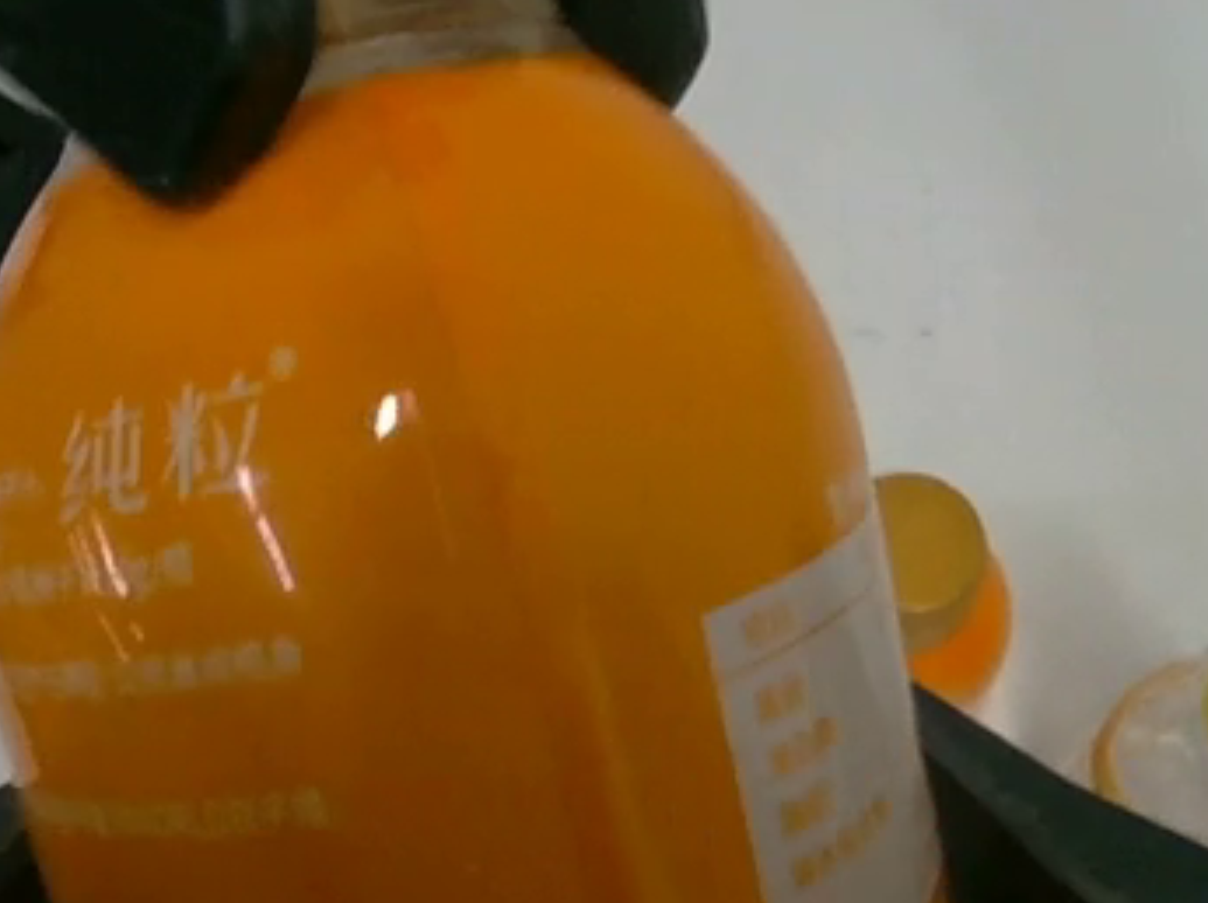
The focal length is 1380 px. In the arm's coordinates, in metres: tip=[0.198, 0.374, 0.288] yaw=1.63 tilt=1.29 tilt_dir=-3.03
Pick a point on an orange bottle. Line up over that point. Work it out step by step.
Orange bottle: at (460, 705)
Where the gripper would land: (527, 719)
Gap right in the picture ≈ 0.011 m, ignoring height (the point only appears left of the landing spot because of the viewpoint)
Gap up in the picture ≈ -0.023 m
Picture right, in the arm's axes = (cos(yaw), sin(yaw)) = (cos(1.63), sin(1.63)) = (-0.059, 0.998)
Picture up, in the arm's axes = (-sin(yaw), cos(yaw)) = (-0.998, -0.059)
Move = gap right · picture right + gap up · picture up = 0.011 · (-0.059, 0.998) + (-0.023) · (-0.998, -0.059) = (0.022, 0.012) m
New position = tip + move = (0.198, 0.374) + (0.022, 0.012) = (0.220, 0.386) m
Length of the move = √(0.022² + 0.012²) = 0.025 m
Lined up to begin with (within 0.02 m)? 0.025 ≥ 0.02, so no
